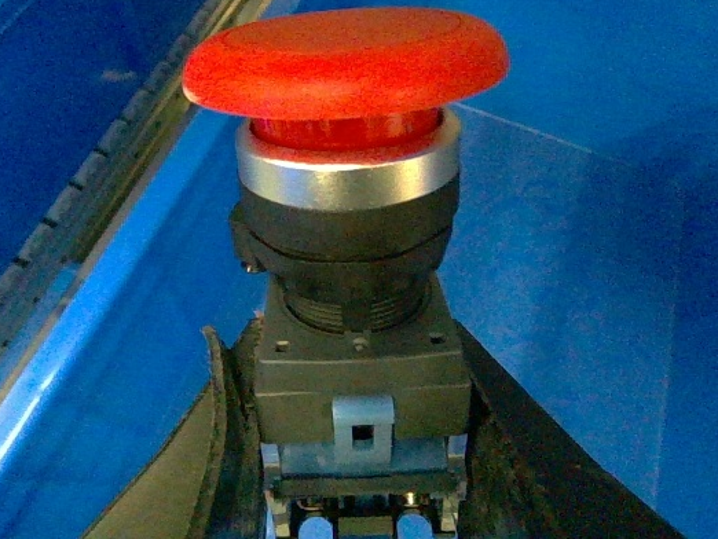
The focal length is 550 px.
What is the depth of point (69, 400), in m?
0.21
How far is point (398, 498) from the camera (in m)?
0.08
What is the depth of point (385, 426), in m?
0.07
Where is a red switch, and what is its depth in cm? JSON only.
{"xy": [343, 79], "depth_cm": 6.1}
